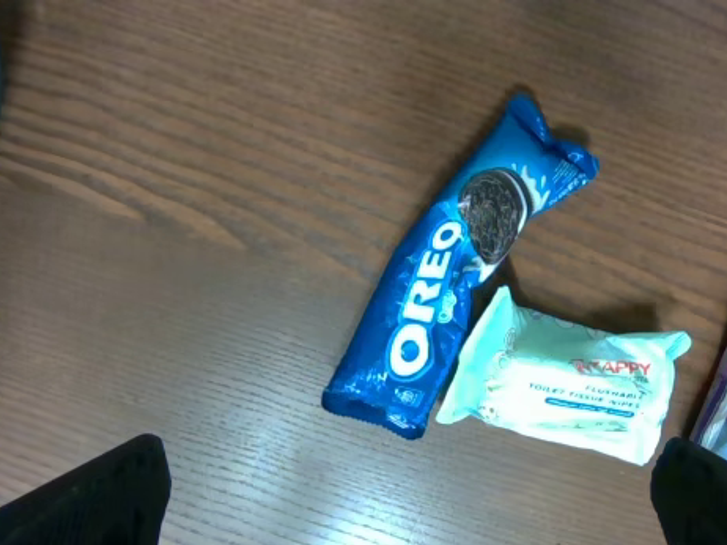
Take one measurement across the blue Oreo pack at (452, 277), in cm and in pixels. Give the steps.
Real span ≈ 18.7 cm
Opposite edges: (359, 417), (549, 132)
Span in pixels = √((549 - 359)² + (417 - 132)²) = 343 px
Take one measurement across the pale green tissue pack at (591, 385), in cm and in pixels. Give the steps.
Real span ≈ 11.2 cm
Opposite edges: (461, 351), (668, 405)
Span in pixels = √((668 - 461)² + (405 - 351)²) = 214 px
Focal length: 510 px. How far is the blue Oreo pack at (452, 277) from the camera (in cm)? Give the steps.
Distance = focal length · real span / span in pixels = 510 · 18.7 / 343 = 27.8 cm
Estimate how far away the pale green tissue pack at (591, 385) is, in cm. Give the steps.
Distance = focal length · real span / span in pixels = 510 · 11.2 / 214 = 26.7 cm
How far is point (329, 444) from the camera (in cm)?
30.0
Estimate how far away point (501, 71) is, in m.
0.288
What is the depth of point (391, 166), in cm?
29.1
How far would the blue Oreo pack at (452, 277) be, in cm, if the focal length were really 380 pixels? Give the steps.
Distance = focal length · real span / span in pixels = 380 · 18.7 / 343 = 20.7 cm
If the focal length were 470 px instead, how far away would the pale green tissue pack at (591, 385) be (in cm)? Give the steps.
Distance = focal length · real span / span in pixels = 470 · 11.2 / 214 = 24.6 cm
